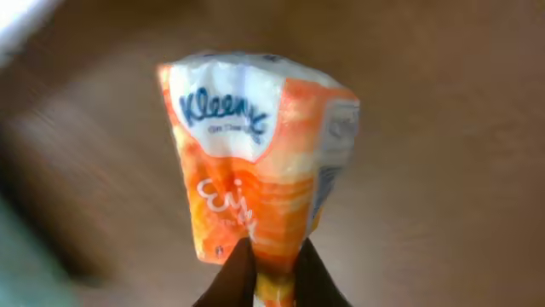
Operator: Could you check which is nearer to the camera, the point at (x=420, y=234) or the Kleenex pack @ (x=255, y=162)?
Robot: Kleenex pack @ (x=255, y=162)
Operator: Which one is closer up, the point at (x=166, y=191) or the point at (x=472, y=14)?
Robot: point at (x=472, y=14)
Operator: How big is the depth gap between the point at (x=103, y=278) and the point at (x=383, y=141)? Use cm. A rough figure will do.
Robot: 3
